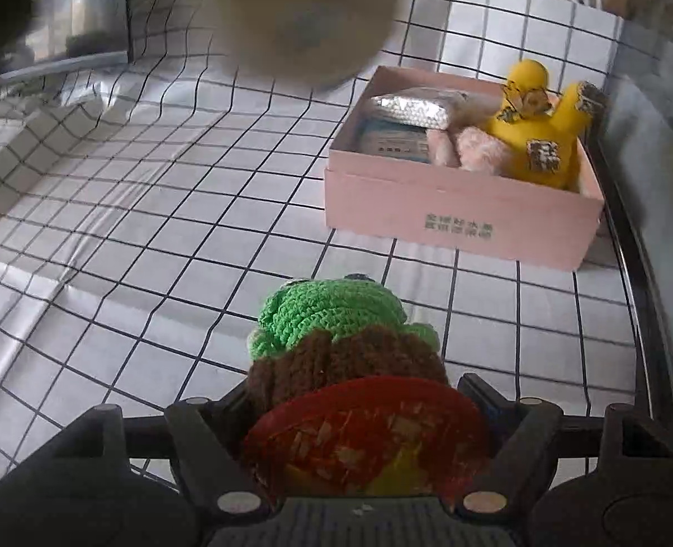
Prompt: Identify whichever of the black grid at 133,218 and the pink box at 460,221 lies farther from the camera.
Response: the black grid

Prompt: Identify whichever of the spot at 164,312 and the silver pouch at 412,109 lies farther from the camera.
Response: the silver pouch at 412,109

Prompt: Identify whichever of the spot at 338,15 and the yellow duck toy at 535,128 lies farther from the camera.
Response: the yellow duck toy at 535,128

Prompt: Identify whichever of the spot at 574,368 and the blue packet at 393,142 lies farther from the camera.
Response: the blue packet at 393,142

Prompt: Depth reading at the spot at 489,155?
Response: about 26.3 centimeters

